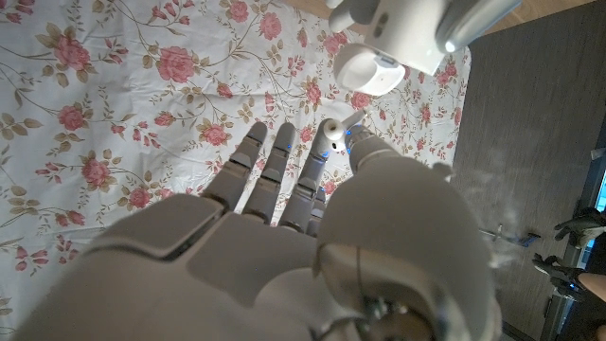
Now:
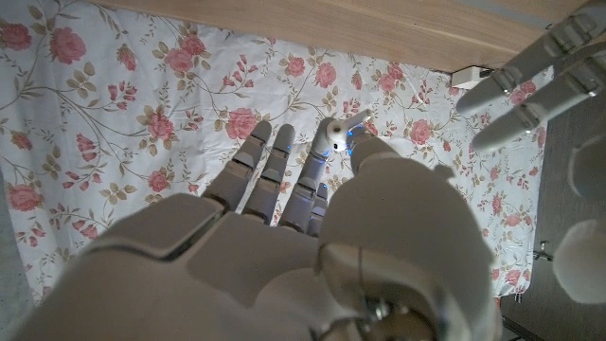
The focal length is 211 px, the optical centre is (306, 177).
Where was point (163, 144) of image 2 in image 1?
[76, 75]
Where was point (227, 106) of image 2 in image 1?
[158, 42]
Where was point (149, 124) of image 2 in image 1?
[55, 47]
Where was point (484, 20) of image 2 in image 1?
out of view
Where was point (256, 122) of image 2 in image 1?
[193, 65]
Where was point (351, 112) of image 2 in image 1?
[296, 70]
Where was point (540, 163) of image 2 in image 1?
[455, 138]
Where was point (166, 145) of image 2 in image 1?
[80, 76]
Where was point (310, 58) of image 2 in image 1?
[253, 4]
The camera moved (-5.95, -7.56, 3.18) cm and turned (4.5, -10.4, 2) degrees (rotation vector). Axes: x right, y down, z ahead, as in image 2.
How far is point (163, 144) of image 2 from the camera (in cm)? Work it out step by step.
Match in image 1: (76, 75)
Lens distortion: small, but non-square pixels can throw off triangulation
Depth ≈ 53.5 cm
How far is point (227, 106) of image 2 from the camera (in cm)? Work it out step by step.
Match in image 1: (158, 42)
Lens distortion: small, but non-square pixels can throw off triangulation
Depth ≈ 55.5 cm
